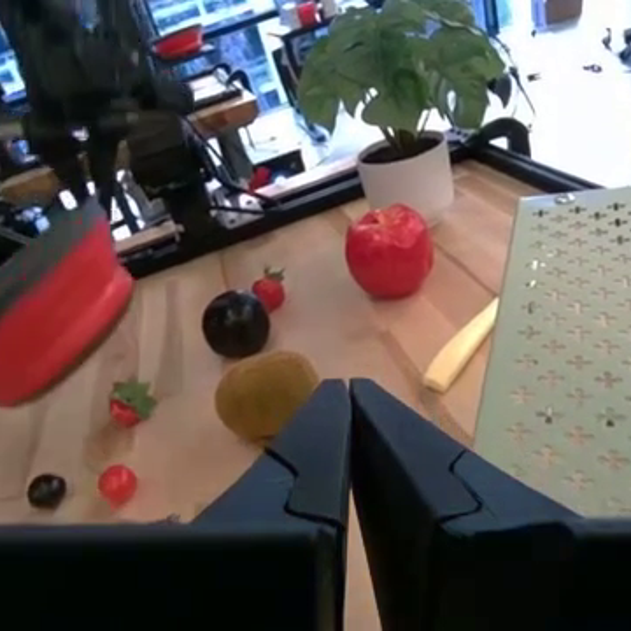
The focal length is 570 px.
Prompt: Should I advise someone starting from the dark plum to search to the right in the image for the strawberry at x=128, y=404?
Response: no

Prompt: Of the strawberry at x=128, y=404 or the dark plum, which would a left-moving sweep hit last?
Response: the strawberry

